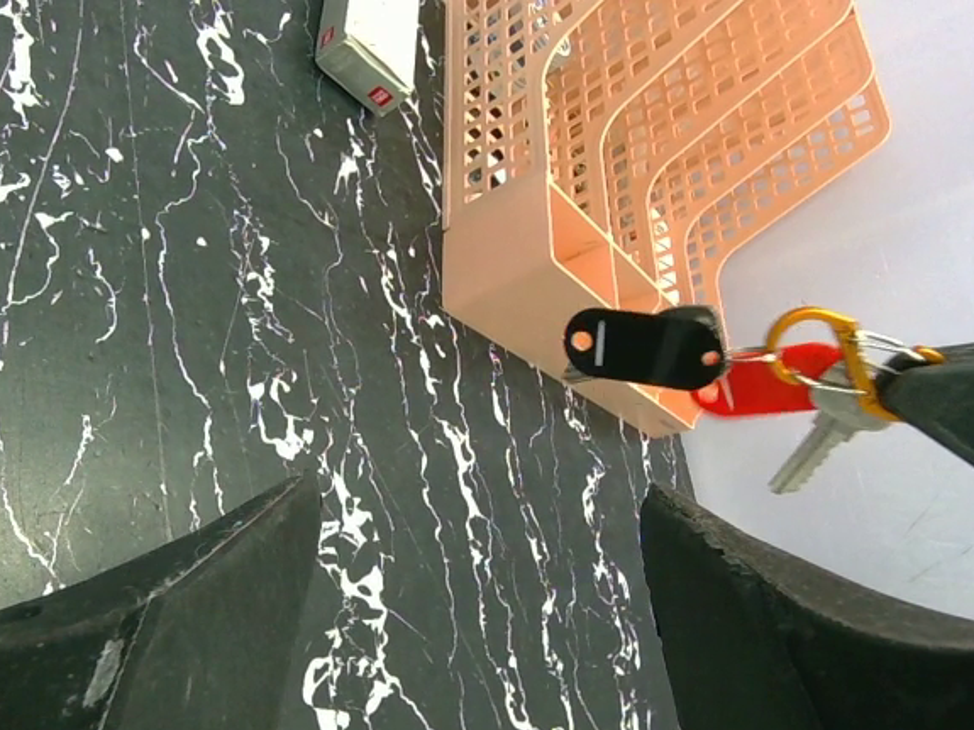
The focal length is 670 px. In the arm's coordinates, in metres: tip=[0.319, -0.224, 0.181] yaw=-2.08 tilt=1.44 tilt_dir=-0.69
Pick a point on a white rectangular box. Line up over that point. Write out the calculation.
White rectangular box: at (366, 49)
Where the gripper would land: (117, 588)
Offset right in the image ≈ 0.047 m
Offset up in the image ≈ 0.322 m
Image right, in the arm's axes = (cos(yaw), sin(yaw)) = (cos(-2.08), sin(-2.08)) = (-0.487, -0.873)
Image up, in the arm's axes = (-sin(yaw), cos(yaw)) = (0.873, -0.487)
Move = offset right × image right + offset up × image up = 0.047 × (-0.487, -0.873) + 0.322 × (0.873, -0.487) = (0.258, -0.198) m
Goal = tip + move = (0.319, -0.224) + (0.258, -0.198) = (0.577, -0.422) m
Distance to move = √(0.258² + (-0.198)²) = 0.325 m
Lined up before the move (within 0.02 m)? 0.325 ≥ 0.02, so no
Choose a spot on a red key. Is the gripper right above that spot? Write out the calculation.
Red key: at (758, 390)
Where the gripper would land: (117, 588)
Offset right in the image ≈ 0.074 m
Offset up in the image ≈ 0.044 m
Image right, in the arm's axes = (cos(yaw), sin(yaw)) = (cos(-2.08), sin(-2.08)) = (-0.487, -0.873)
Image up, in the arm's axes = (-sin(yaw), cos(yaw)) = (0.873, -0.487)
Move = offset right × image right + offset up × image up = 0.074 × (-0.487, -0.873) + 0.044 × (0.873, -0.487) = (0.002, -0.086) m
Goal = tip + move = (0.319, -0.224) + (0.002, -0.086) = (0.321, -0.310) m
Distance to move = √(0.002² + (-0.086)²) = 0.086 m
Lined up (within 0.02 m)? 0.086 ≥ 0.02, so no
